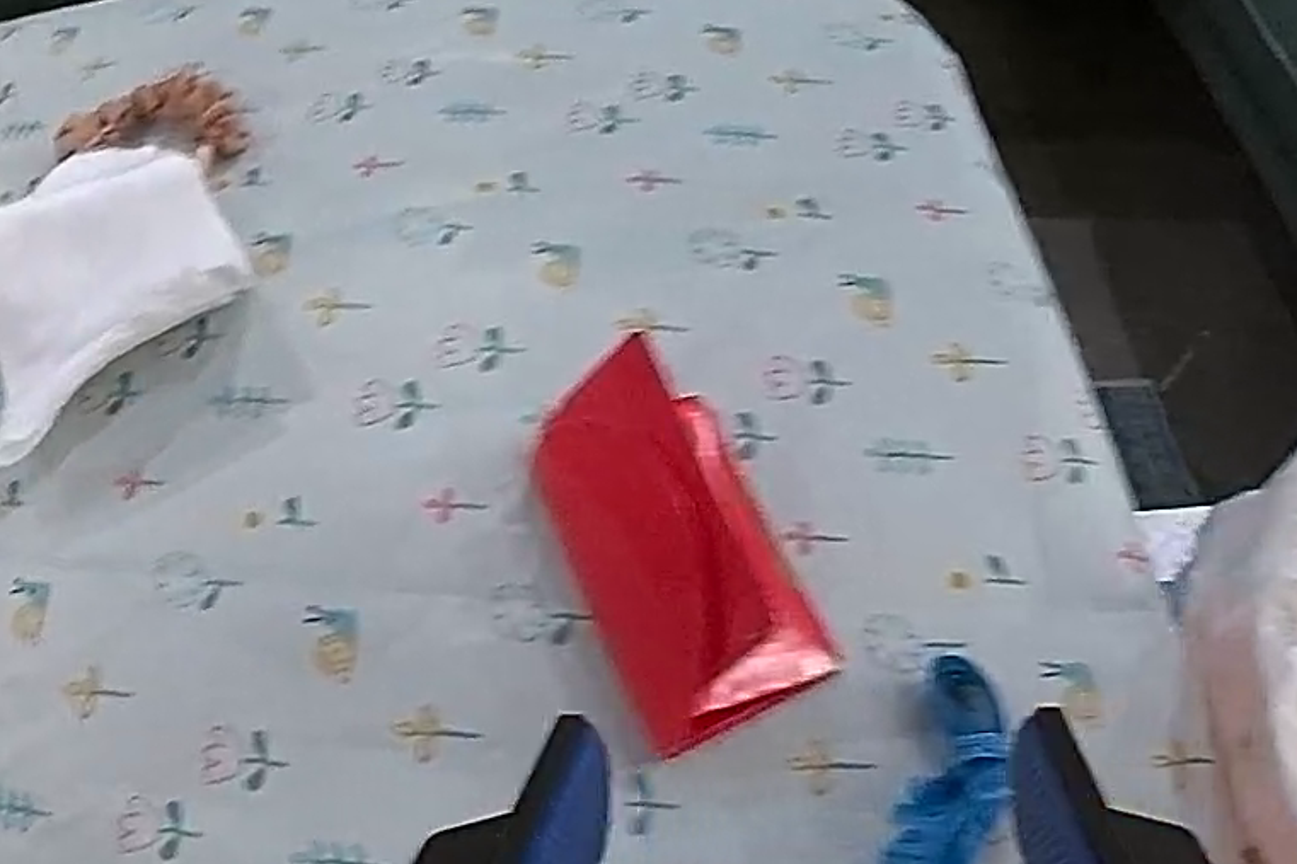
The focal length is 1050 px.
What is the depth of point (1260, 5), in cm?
73.5
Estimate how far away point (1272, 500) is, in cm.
29.7
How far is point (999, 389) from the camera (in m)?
0.320
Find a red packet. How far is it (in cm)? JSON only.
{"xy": [711, 633], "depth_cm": 23.0}
